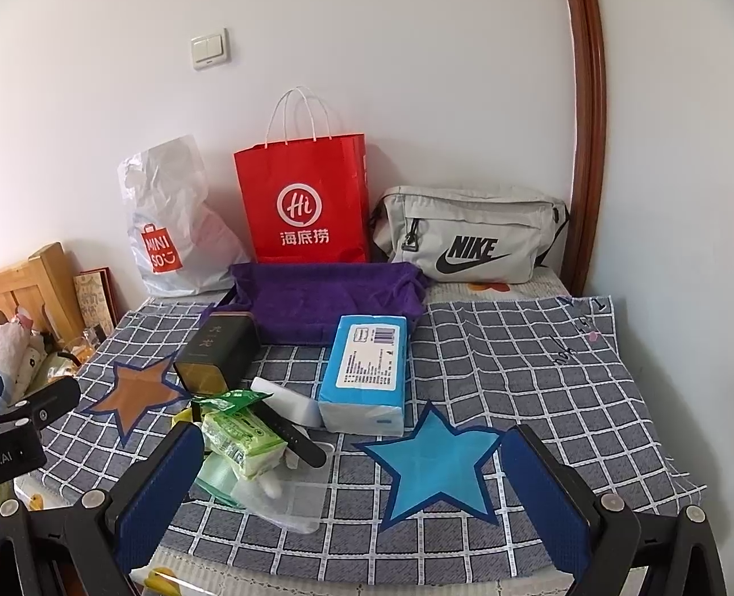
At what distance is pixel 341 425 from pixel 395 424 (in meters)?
0.06

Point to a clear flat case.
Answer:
[293, 498]

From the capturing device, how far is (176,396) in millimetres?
427

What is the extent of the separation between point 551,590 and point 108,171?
1.16m

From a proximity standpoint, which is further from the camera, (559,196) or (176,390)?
(559,196)

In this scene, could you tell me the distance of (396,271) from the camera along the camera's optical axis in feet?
2.14

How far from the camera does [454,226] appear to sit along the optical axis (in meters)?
0.62

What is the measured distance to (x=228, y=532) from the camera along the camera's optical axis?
26.3 centimetres

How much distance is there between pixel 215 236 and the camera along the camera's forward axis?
24.76 inches

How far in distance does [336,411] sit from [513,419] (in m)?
0.21

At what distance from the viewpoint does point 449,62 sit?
1.917 feet

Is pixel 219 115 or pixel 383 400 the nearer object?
pixel 383 400

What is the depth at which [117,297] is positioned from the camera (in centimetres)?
89.4

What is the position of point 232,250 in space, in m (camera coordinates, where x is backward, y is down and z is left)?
(-0.668, -0.099, 0.271)

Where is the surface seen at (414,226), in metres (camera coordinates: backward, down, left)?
(-0.638, -0.133, -0.088)

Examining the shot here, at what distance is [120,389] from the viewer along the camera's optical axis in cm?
43.4

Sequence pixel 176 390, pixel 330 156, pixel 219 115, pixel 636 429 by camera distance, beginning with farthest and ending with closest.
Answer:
pixel 219 115 > pixel 330 156 > pixel 176 390 > pixel 636 429

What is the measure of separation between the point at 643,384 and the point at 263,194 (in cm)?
80.1
